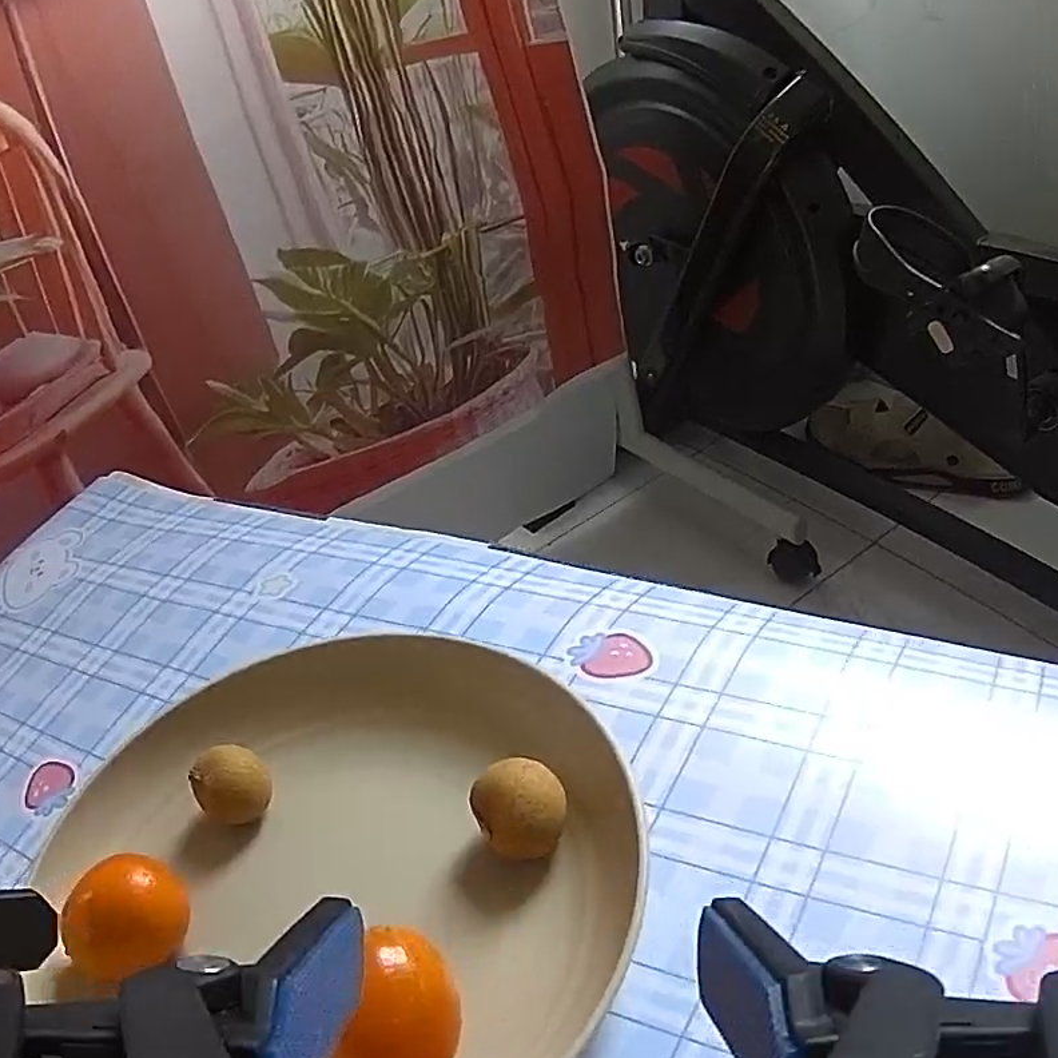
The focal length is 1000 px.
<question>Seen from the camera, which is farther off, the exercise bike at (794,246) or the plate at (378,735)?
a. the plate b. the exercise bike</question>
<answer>b</answer>
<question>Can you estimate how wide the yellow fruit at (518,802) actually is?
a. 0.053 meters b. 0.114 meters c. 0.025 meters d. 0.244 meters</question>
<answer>c</answer>
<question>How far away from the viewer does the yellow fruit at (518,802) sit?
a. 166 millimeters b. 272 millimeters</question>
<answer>b</answer>
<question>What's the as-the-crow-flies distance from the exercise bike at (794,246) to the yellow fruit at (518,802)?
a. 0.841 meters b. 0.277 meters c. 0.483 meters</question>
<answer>a</answer>
